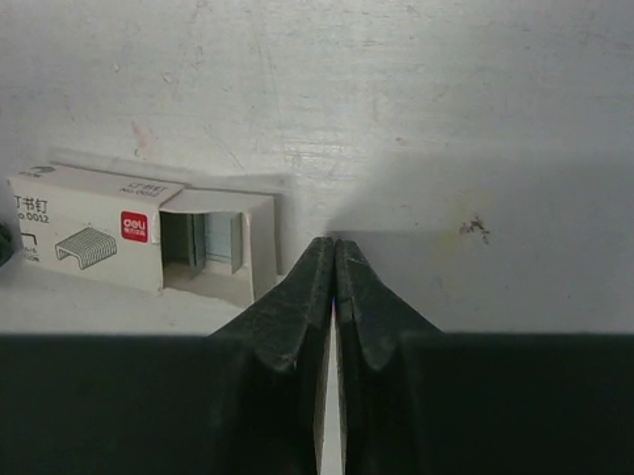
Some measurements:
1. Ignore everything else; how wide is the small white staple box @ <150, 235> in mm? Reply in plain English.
About 32 millimeters, judging by the image.
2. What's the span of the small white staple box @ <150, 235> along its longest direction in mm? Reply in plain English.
Somewhere around 78 millimeters.
